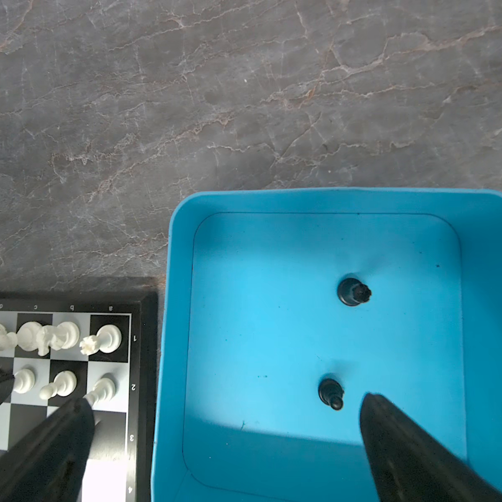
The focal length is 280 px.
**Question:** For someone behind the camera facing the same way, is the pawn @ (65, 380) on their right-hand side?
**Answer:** No.

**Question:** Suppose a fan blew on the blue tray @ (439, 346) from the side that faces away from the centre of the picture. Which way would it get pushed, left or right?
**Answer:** Left.

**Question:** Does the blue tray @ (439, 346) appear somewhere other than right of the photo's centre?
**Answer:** No.

